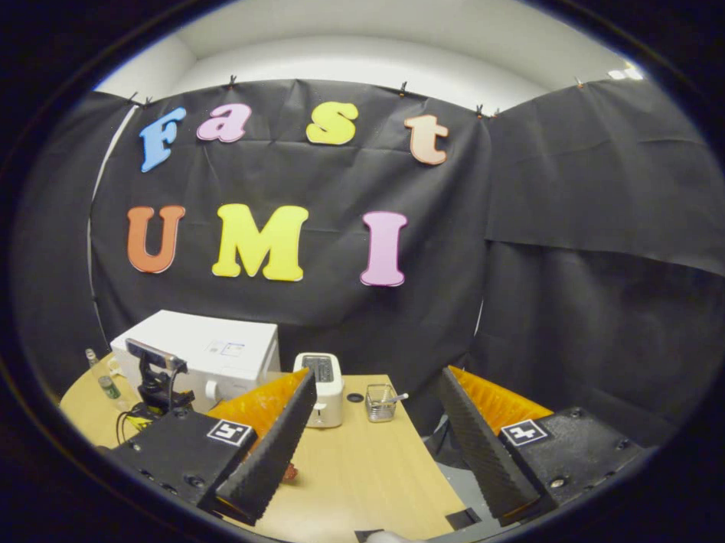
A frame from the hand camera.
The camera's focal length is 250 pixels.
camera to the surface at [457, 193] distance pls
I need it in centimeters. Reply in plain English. In camera coordinates, the surface at [457, 193] has a depth of 92.5 centimeters.
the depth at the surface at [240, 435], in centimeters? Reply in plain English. The z-distance from the camera to the surface at [240, 435] is 6.0 centimeters.
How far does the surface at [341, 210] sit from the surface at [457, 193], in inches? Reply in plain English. From the surface at [457, 193] to the surface at [341, 210] it is 19.3 inches.
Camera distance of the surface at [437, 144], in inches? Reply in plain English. The distance from the camera to the surface at [437, 144] is 35.3 inches.
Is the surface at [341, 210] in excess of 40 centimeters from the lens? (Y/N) Y
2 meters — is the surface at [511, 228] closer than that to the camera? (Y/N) Y
